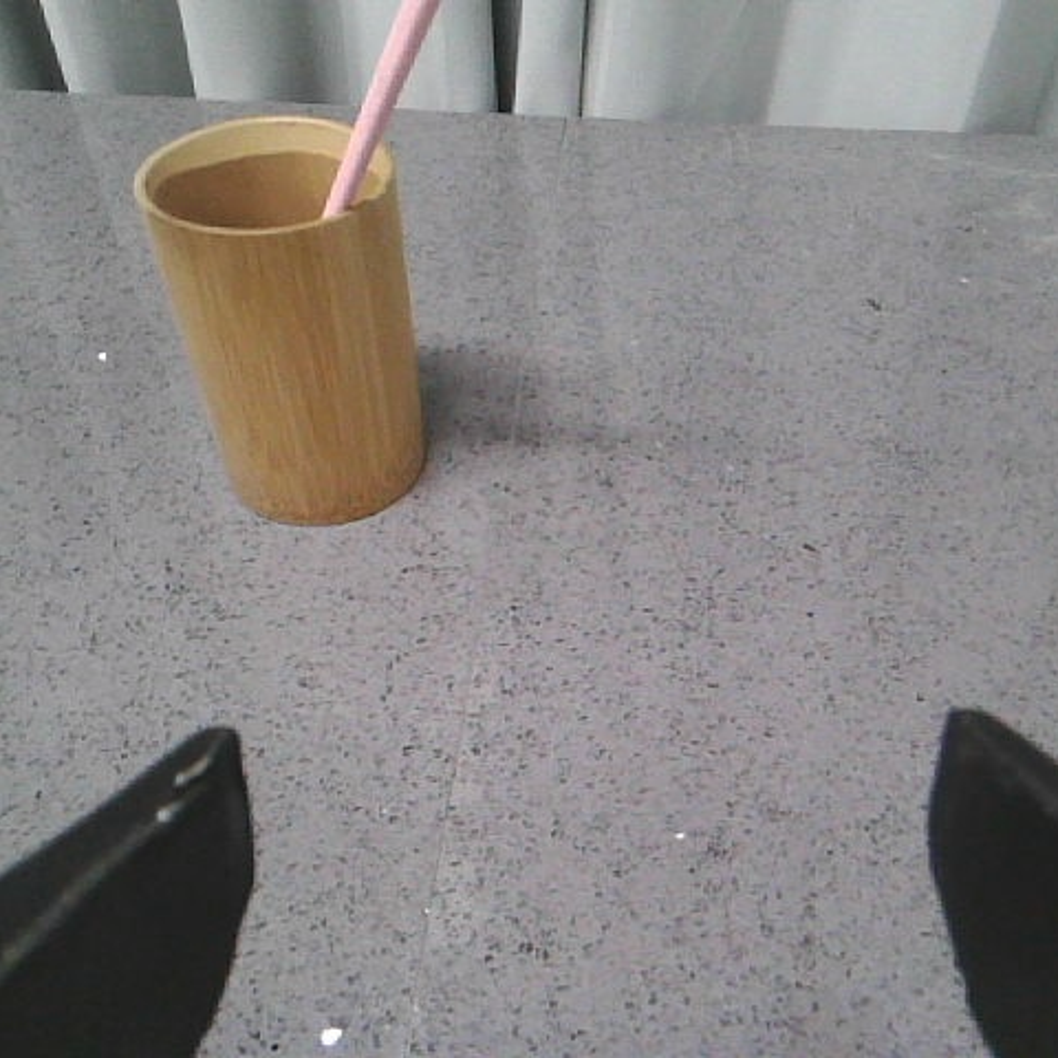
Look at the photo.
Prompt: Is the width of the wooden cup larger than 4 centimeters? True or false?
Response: True.

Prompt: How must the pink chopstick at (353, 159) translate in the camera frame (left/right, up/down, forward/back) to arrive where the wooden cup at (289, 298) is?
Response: 2.4 centimeters to the left, then 3.8 centimeters down, then 1.8 centimeters forward.

